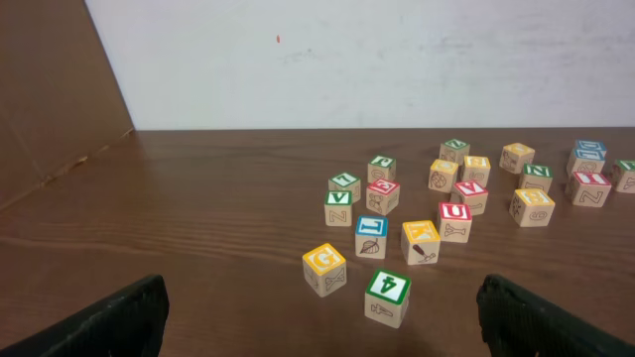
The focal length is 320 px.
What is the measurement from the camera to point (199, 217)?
1.344ft

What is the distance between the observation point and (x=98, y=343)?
0.067 meters

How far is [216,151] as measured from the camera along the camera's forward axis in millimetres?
579

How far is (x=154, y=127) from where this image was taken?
0.692 meters

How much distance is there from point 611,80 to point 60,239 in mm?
830

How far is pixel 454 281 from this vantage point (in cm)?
29.6

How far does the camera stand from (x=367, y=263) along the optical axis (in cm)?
32.3

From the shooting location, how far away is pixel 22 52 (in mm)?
483

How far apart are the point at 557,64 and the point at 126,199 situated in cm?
69.5

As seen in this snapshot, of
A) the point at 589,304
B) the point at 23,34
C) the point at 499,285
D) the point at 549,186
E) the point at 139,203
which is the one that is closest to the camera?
the point at 499,285

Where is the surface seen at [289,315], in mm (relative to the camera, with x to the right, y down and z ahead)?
(-27, 118, 278)

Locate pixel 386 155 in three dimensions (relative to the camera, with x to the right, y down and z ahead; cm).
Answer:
(10.6, -3.8, 51.7)

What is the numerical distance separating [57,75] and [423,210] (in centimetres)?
61.9

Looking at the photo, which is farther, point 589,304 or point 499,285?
point 589,304

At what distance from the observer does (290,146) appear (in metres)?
0.573

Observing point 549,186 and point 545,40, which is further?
point 545,40

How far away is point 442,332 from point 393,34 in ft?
1.485

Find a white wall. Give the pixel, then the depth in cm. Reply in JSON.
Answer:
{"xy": [398, 59], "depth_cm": 54.7}
